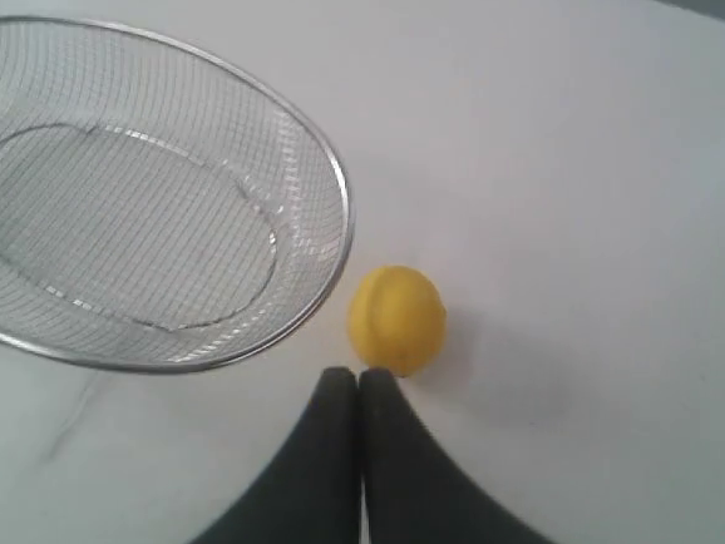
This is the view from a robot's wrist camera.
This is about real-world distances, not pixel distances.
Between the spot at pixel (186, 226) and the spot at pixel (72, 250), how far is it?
71 millimetres

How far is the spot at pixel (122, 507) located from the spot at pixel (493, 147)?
342 millimetres

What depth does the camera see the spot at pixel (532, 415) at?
380 millimetres

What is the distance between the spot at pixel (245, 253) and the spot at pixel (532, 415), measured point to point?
205 millimetres

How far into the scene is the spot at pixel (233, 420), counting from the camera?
360 millimetres

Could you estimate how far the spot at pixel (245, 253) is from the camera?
401 millimetres

